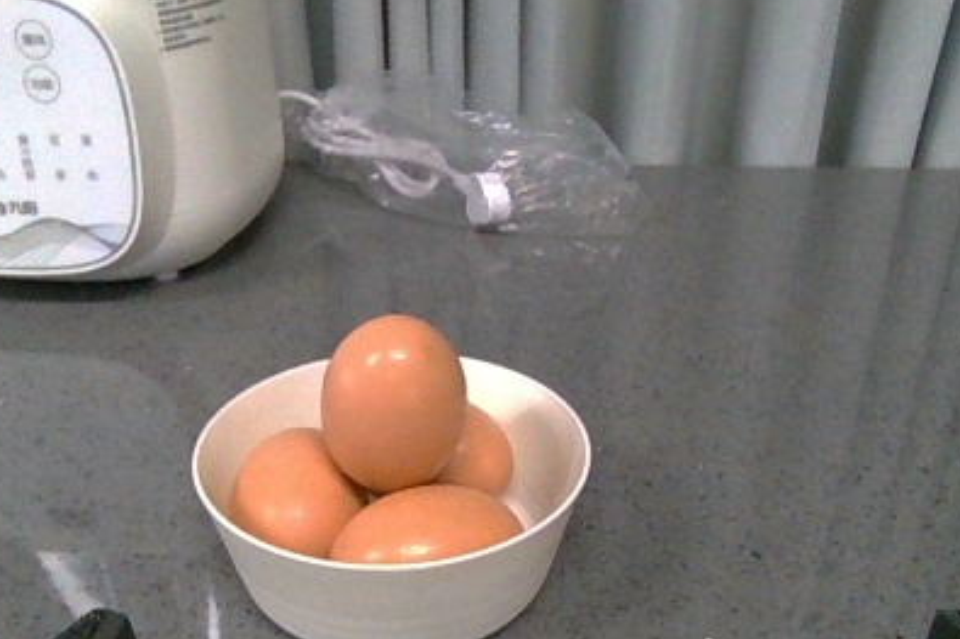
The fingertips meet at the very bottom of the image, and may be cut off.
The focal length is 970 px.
How far in front of the end effector tip, along its axis, is the round white bowl at 394,591?
11.8cm
Left or right: where is the round white bowl at 394,591 relative to the jaws?
left
